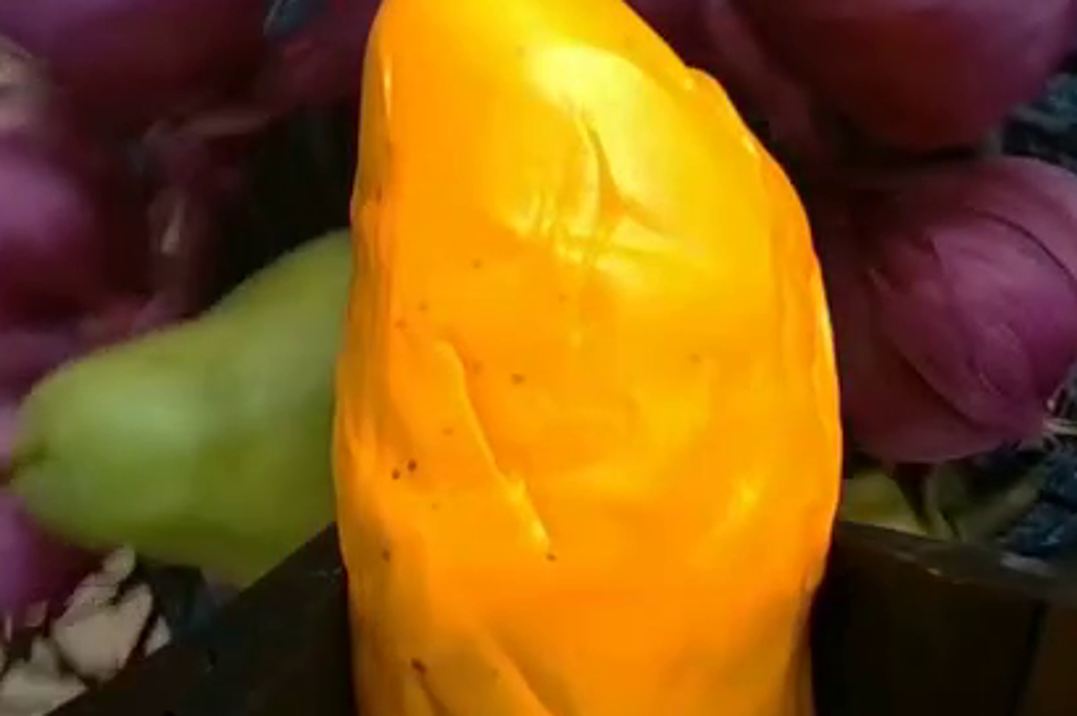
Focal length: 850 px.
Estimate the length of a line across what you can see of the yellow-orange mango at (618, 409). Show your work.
Physical span ≈ 5.1 cm
Opposite edges: (338, 409), (838, 409)
Span in pixels = 838 - 338 = 500 px
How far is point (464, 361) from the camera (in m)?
0.077
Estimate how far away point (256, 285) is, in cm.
12.0
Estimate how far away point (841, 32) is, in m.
0.117
